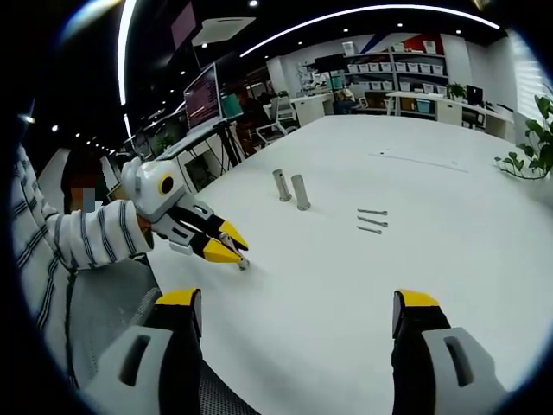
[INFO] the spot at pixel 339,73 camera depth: 396.1 cm
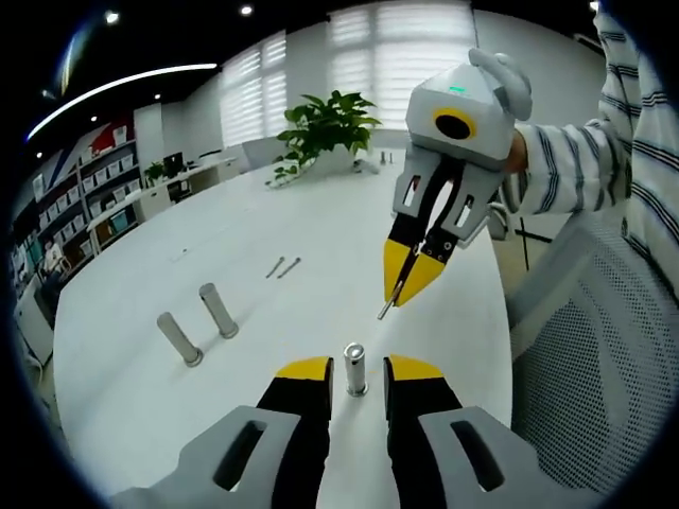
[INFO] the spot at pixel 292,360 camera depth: 19.8 cm
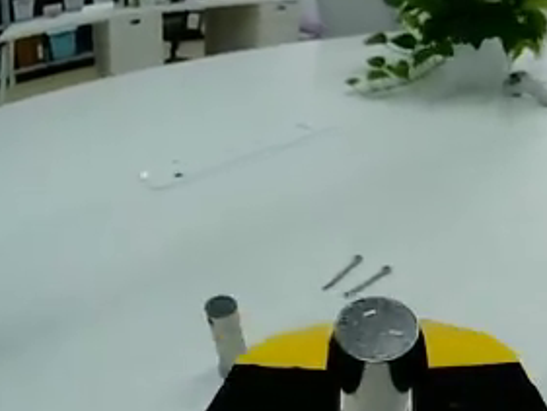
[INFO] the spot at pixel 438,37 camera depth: 72.7 cm
